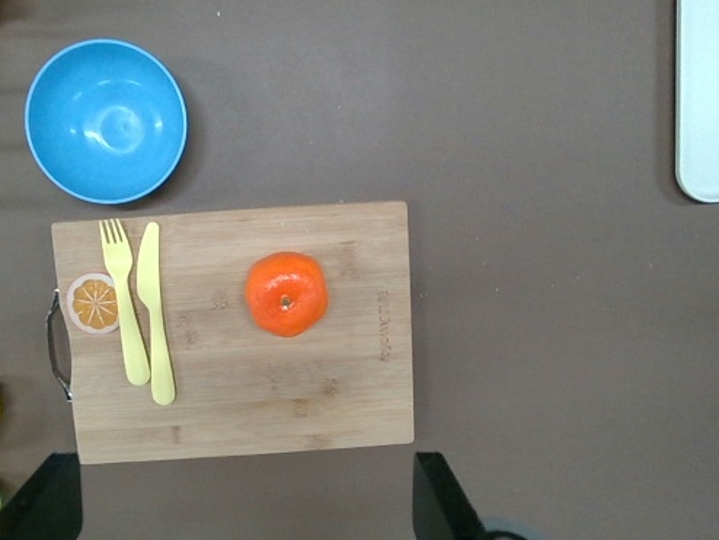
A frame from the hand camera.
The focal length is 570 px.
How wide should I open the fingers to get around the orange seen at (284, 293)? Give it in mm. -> 68
